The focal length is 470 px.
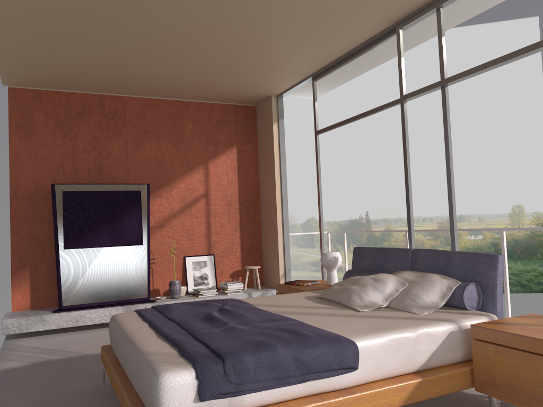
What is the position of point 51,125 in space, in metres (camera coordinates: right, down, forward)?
(-2.93, -1.04, 6.24)

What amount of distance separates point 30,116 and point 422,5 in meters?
4.94

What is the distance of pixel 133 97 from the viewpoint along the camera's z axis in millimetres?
6730

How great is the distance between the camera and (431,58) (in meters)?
22.8

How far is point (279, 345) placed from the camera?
2.36m

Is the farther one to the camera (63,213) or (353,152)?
(353,152)

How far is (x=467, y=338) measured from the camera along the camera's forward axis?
2.89 meters

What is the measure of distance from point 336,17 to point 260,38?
86 cm

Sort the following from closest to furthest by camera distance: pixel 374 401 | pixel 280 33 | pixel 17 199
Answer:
pixel 374 401 < pixel 280 33 < pixel 17 199

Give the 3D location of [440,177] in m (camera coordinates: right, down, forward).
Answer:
(8.07, -1.23, 22.47)

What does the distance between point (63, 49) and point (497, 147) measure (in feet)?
69.6

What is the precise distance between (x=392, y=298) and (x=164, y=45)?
3474mm

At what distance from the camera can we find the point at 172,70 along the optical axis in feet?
18.9

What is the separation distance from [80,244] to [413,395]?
15.1ft

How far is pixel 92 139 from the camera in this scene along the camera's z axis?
21.2 ft

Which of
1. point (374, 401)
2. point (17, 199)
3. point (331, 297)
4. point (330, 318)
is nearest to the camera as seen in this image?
point (374, 401)

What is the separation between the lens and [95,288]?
5.90 metres

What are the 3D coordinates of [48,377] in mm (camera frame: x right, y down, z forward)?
(-1900, 1480, 4008)

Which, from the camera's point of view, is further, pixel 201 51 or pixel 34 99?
pixel 34 99

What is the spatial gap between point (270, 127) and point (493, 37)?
767 inches

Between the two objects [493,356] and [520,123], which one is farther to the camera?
[520,123]

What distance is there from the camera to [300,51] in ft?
17.4

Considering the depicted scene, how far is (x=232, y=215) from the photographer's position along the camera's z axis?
7262 mm
